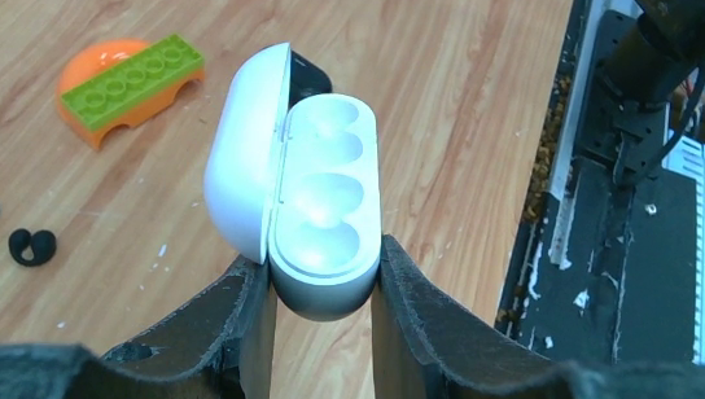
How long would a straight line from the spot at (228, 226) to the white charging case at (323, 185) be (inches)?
Approx. 1.0 in.
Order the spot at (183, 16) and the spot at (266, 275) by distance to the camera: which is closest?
The spot at (266, 275).
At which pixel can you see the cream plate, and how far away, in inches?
I can't spot any cream plate.
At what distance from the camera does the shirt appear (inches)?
I can't find the shirt in this picture.
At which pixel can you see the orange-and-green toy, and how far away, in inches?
(128, 87), 14.6 in
